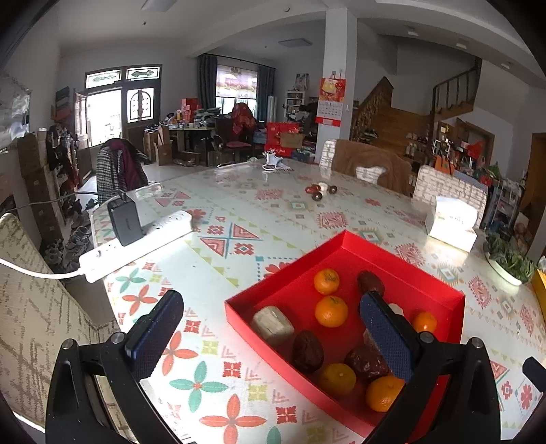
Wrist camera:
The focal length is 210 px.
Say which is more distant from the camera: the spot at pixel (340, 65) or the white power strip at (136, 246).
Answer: spot at pixel (340, 65)
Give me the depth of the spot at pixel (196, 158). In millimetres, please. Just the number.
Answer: 3591
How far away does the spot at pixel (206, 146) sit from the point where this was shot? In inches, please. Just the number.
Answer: 135.3
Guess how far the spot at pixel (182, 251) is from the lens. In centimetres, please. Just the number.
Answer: 31.6
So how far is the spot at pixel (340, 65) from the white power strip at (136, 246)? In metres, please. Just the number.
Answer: 2.877
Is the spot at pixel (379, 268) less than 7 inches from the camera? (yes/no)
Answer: No.
